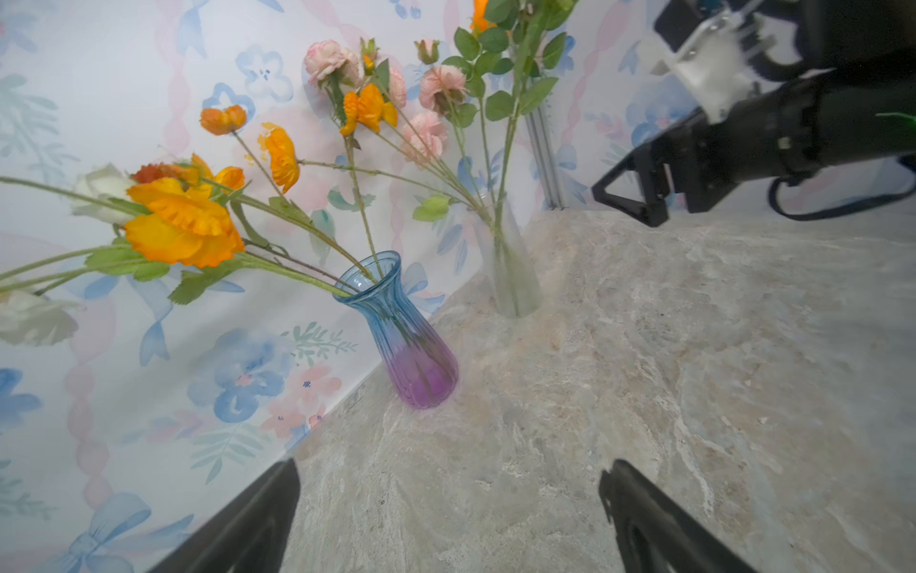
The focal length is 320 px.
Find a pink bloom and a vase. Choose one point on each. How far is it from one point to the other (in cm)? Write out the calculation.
Pink bloom: pixel (443, 80), depth ~ 46.7 cm
Vase: pixel (507, 259), depth ~ 54.6 cm
Difference in the image plane ~ 25.9 cm
Depth difference = 54.6 - 46.7 = 7.9 cm
Straight-line distance = sqrt(difference in the image plane**2 + depth difference**2) = sqrt(25.9**2 + 7.9**2) = 27.1 cm
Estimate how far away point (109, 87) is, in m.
0.39
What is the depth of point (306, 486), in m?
0.49
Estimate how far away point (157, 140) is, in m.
0.42
